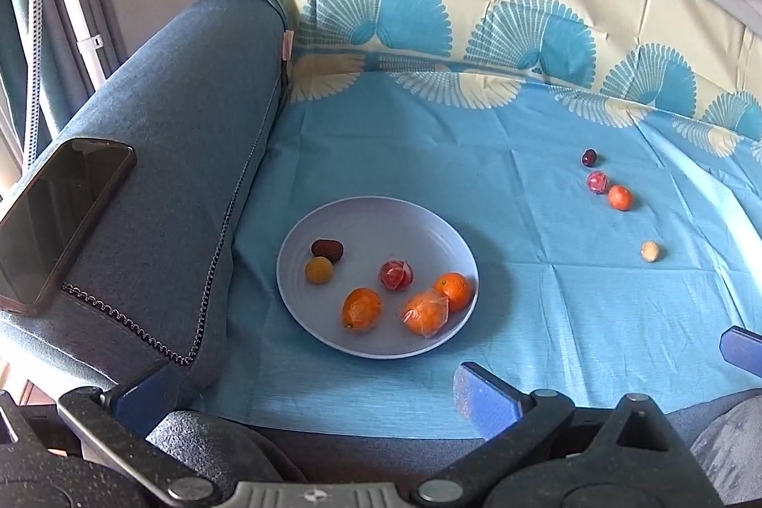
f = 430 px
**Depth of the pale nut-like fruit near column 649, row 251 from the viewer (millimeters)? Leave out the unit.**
427

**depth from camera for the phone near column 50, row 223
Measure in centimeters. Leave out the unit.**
26.4

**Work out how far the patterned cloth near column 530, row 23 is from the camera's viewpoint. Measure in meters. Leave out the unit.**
0.607

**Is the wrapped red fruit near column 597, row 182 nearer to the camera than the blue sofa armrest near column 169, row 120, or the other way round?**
blue sofa armrest

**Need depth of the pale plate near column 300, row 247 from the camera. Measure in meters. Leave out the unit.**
0.442

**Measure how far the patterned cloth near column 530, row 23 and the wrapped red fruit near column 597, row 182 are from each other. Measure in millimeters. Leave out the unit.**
331

